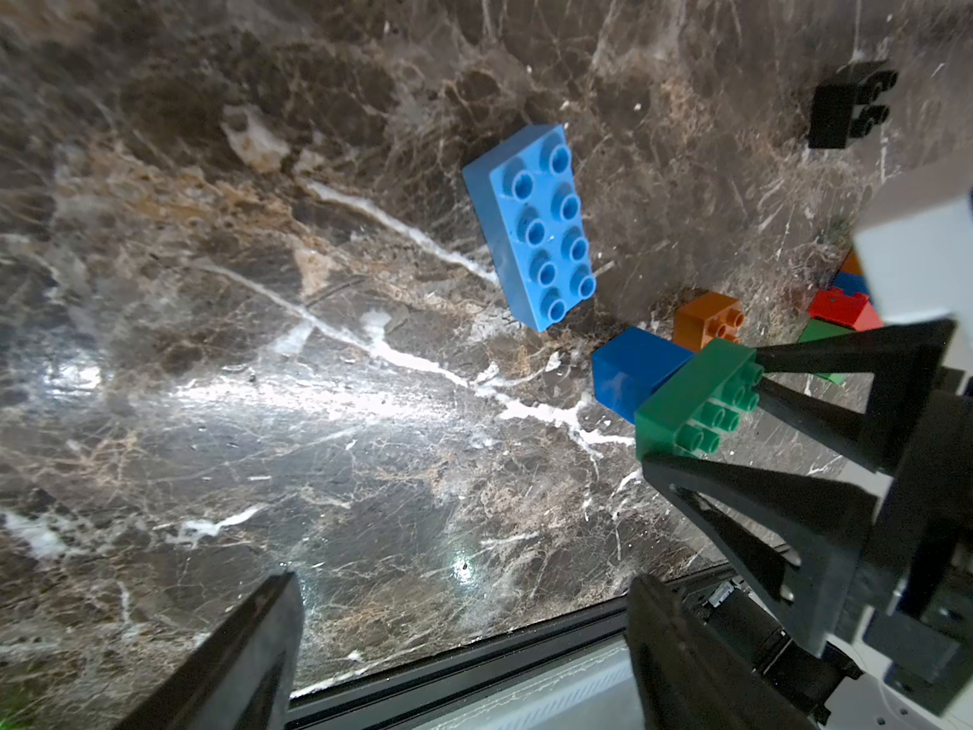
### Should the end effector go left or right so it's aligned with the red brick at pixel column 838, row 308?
right

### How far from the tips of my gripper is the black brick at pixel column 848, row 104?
approximately 0.304 meters

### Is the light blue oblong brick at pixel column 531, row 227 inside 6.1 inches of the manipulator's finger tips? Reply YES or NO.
YES

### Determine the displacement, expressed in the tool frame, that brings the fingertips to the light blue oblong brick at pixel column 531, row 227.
0.025 meters right, then 0.064 meters up, then 0.087 meters forward

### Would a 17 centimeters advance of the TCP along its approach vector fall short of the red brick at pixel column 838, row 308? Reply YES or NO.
YES

